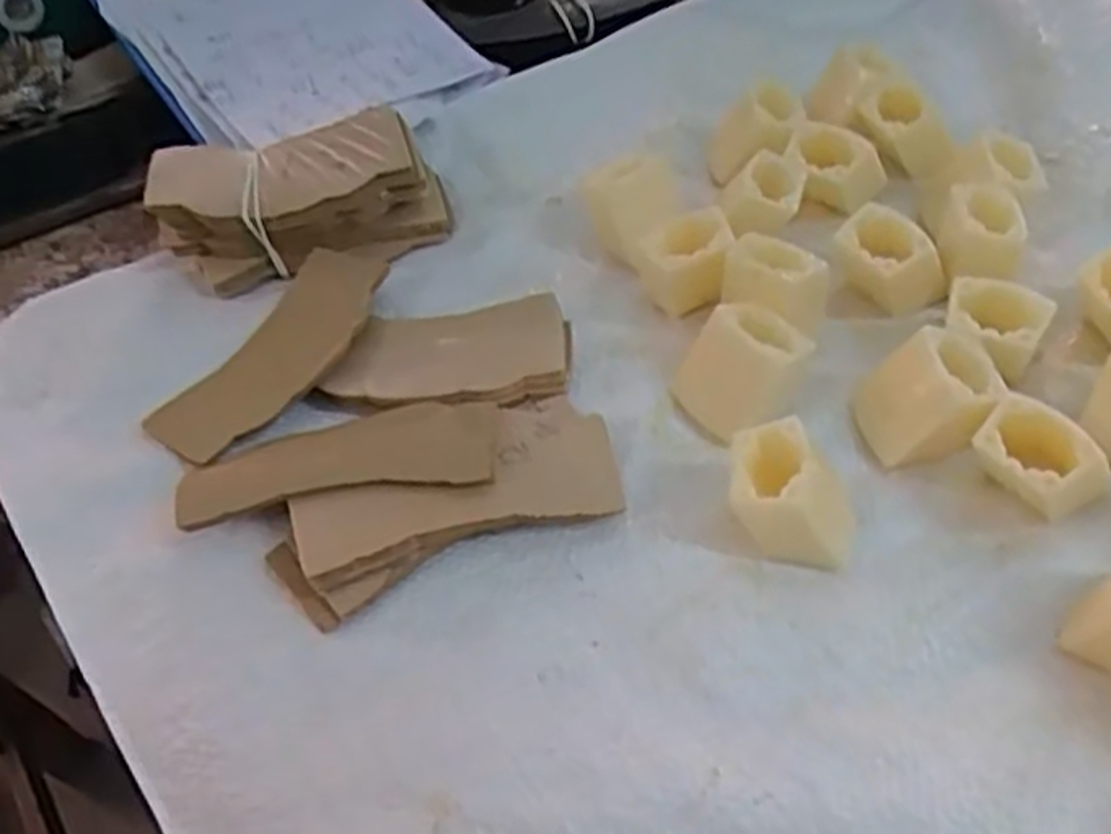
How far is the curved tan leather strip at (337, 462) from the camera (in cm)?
35.8
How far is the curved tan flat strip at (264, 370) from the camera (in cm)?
39.9
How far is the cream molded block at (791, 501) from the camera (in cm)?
33.0
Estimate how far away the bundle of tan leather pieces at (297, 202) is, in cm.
44.4
